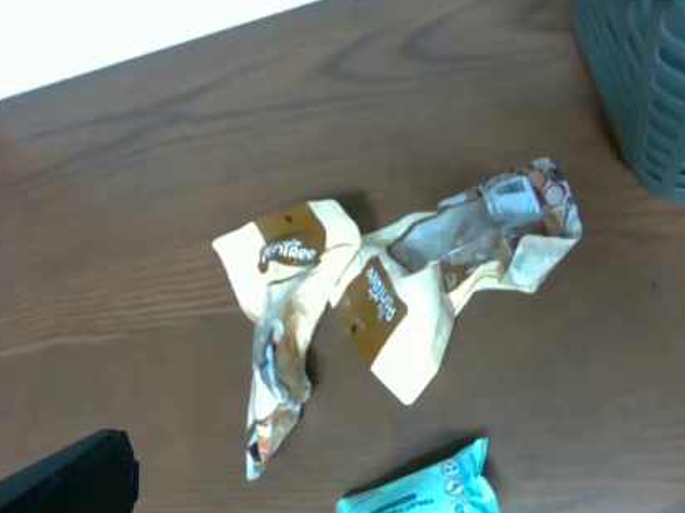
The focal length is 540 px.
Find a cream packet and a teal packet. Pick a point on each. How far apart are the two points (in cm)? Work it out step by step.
Cream packet: pixel (500, 233), depth ~ 40.4 cm
Teal packet: pixel (441, 502), depth ~ 35.4 cm
Offset in the image plane ~ 18.8 cm
Depth offset = 40.4 - 35.4 = 5.0 cm
Total distance = sqrt(offset in the image plane**2 + depth offset**2) = sqrt(18.8**2 + 5.0**2) = 19.5 cm
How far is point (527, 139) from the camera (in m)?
0.476
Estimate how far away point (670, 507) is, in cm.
35.9
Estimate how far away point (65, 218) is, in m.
0.598
